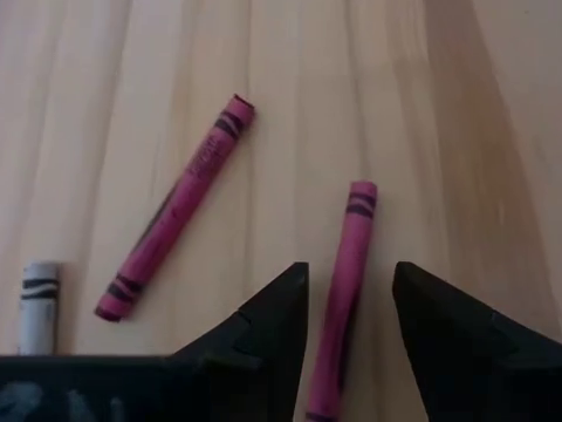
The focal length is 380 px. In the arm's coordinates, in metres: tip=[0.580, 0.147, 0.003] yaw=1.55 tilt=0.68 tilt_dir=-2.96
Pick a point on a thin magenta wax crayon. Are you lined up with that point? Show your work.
Thin magenta wax crayon: at (344, 276)
Spot straight below the gripper: (360, 280)
Error right in the picture ~ -0.004 m
Error up in the picture ~ 0.000 m
Picture right, in the arm's axes = (cos(yaw), sin(yaw)) = (cos(1.55), sin(1.55)) = (0.021, 1.000)
Picture up, in the arm's axes = (-sin(yaw), cos(yaw)) = (-1.000, 0.021)
Move = error right * picture right + error up * picture up = -0.004 * (0.021, 1.000) + 0.000 * (-1.000, 0.021) = (0.000, -0.004) m
New position = tip + move = (0.580, 0.147) + (0.000, -0.004) = (0.580, 0.143) m
Distance to move = sqrt(0.000**2 + (-0.004)**2) = 0.004 m
Lined up (within 0.02 m)? 0.004 < 0.02, so yes
